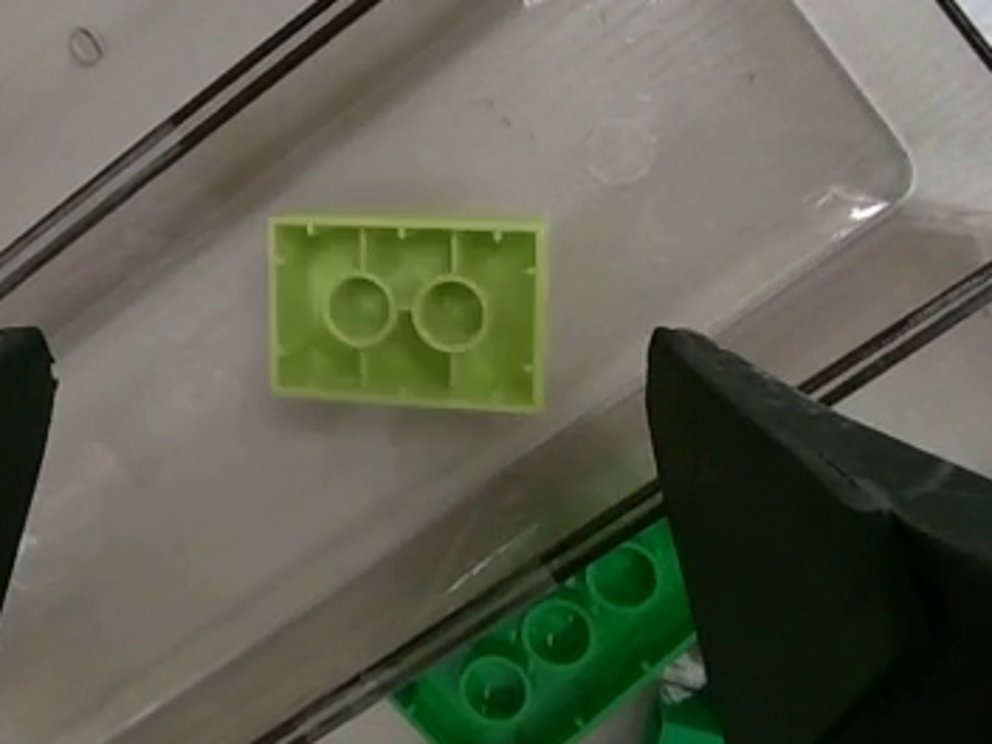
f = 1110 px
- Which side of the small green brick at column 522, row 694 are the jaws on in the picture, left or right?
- Left
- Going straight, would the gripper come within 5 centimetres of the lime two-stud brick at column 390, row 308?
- Yes
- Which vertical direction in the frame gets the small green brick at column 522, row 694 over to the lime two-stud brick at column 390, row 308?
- Up
